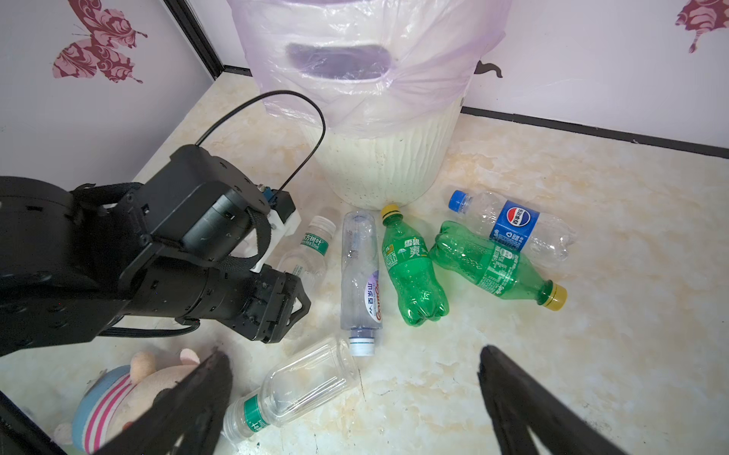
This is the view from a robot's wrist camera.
To tap the yellow cap @ x=558, y=297 on the edge nearest to the gripper, which edge should the gripper aim for, left or right as seen by the camera?
left
To centre the yellow cap @ x=558, y=297, which direction would be productive to pan, right or left?
right
